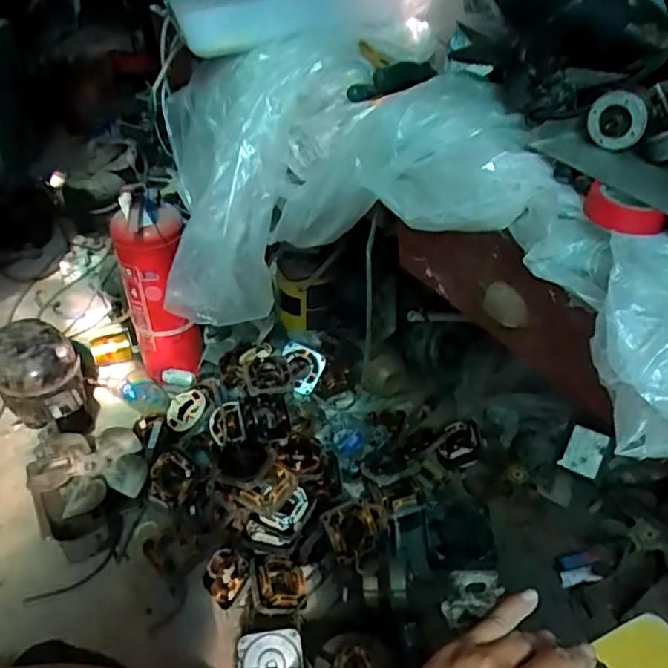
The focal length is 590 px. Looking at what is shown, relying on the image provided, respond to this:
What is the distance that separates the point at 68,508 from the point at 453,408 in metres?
0.71

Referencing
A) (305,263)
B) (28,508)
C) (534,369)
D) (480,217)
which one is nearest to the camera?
(480,217)

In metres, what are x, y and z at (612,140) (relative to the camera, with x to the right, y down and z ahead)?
(0.212, -0.147, 0.452)

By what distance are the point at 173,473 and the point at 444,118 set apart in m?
0.80

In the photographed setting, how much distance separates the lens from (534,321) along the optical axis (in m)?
0.50

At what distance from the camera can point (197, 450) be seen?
1.06m

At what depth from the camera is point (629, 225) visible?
15.74 inches

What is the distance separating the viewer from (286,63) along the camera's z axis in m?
0.66

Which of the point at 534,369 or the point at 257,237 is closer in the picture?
the point at 257,237

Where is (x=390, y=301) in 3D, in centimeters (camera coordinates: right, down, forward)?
(13.3, -7.6, 140.6)

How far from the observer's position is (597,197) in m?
0.40

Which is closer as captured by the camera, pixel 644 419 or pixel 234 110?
pixel 644 419

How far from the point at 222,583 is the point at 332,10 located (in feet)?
2.65

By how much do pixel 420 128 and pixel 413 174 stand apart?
0.129 ft

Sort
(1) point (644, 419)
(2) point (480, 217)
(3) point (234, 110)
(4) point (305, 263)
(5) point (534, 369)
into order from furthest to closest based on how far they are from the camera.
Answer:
1. (4) point (305, 263)
2. (5) point (534, 369)
3. (3) point (234, 110)
4. (2) point (480, 217)
5. (1) point (644, 419)

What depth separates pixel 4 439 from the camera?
111.1cm

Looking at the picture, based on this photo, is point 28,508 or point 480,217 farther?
point 28,508

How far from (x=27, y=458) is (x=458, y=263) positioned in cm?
89.5

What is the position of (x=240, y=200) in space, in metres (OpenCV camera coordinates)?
(-0.108, -0.154, 0.682)

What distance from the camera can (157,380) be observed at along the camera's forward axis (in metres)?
1.21

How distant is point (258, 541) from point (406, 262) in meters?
0.50

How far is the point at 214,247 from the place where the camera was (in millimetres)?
703

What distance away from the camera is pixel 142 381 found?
1170 mm
